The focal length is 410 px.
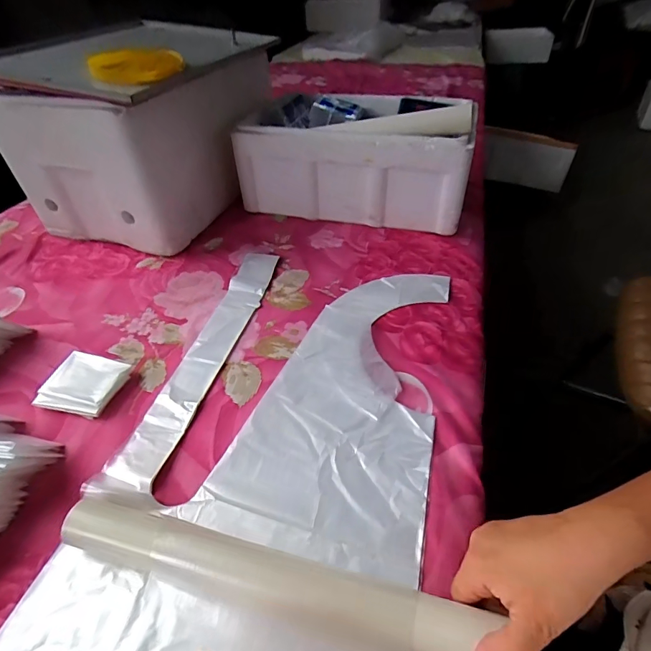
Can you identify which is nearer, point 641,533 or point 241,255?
point 641,533

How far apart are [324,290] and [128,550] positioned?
39.4 centimetres

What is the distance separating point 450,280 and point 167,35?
727 mm

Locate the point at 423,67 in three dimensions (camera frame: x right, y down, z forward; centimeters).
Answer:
(44.4, -117.3, 185.5)

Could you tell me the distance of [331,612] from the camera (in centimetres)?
29.9

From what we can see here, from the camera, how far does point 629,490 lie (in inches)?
11.93

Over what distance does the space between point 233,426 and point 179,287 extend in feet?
0.875

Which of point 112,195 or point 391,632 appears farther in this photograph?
point 112,195

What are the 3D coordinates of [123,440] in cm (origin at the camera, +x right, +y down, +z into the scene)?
(-21.4, 12.2, 43.4)

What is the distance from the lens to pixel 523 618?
26.1 centimetres

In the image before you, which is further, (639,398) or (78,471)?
(639,398)

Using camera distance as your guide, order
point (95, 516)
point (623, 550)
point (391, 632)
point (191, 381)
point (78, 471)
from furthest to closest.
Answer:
1. point (191, 381)
2. point (78, 471)
3. point (95, 516)
4. point (391, 632)
5. point (623, 550)

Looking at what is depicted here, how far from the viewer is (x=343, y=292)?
0.603 m

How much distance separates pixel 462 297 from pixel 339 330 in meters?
0.191

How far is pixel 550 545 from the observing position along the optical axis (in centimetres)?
27.4

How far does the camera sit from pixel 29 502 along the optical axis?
0.392 m

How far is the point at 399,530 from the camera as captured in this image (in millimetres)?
362

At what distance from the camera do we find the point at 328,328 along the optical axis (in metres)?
0.538

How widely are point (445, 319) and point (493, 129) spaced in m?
1.464

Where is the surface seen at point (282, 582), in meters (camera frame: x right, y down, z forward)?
(-0.033, 0.196, 0.311)

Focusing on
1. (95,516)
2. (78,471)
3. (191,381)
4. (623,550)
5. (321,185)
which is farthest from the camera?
(321,185)

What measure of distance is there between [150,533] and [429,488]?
24.9cm

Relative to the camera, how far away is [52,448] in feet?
1.392
